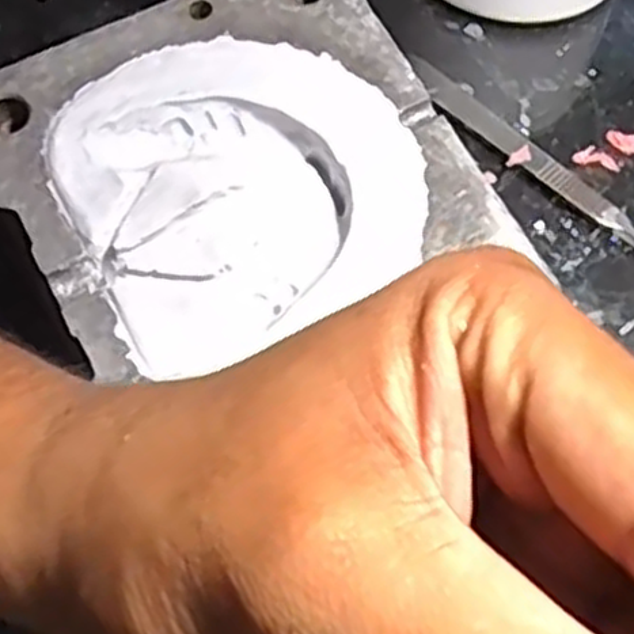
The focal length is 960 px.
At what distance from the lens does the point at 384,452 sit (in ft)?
0.413

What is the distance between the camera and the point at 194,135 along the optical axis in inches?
10.11

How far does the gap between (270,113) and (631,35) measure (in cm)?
16.8

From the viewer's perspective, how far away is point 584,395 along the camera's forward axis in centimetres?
11.9

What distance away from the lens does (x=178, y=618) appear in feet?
0.417

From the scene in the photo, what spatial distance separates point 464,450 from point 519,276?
26 millimetres

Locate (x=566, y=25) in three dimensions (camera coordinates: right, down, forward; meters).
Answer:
(0.093, -0.109, 0.350)

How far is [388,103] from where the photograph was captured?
0.830ft

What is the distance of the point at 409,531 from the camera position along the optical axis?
117 millimetres

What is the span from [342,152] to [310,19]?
4.3 cm

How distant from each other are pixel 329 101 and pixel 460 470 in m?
0.145

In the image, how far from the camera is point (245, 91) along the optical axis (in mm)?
252

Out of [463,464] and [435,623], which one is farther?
[463,464]

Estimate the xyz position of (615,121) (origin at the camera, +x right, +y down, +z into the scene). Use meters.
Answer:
(0.102, -0.067, 0.325)

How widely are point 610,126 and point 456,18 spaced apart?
0.233ft

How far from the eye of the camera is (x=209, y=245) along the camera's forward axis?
0.237 m

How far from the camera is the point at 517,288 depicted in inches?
5.22

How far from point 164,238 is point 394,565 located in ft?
0.453

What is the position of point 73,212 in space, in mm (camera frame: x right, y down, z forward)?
(-60, -26, 238)
